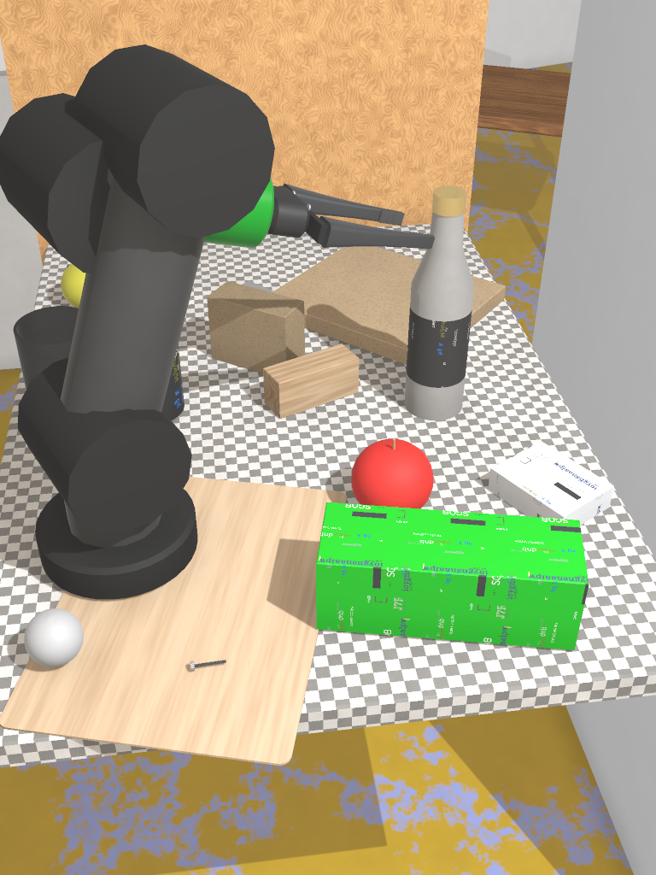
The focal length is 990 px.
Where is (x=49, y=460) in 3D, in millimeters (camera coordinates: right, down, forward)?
(-209, 17, 744)

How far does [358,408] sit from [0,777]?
0.826m

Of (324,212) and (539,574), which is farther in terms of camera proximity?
(324,212)

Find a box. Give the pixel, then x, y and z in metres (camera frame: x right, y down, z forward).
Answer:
[254, 326], at (-0.077, -0.116, 1.044)

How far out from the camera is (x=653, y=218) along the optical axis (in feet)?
3.617

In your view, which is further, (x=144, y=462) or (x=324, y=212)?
(x=324, y=212)

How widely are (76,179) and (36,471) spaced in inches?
14.19

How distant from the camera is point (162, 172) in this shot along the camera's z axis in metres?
0.633

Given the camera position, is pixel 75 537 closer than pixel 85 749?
No

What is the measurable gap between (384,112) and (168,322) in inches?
27.07

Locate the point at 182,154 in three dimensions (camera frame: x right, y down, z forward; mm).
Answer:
(-93, -181, 635)

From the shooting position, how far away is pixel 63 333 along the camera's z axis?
3.328 feet

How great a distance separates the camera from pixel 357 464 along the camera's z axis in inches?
33.99

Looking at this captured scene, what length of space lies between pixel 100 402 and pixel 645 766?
0.880 meters

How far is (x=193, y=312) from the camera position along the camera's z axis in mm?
1184

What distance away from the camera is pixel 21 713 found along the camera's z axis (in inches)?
27.97

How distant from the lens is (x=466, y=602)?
0.740 m

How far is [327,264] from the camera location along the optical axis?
124.1 cm
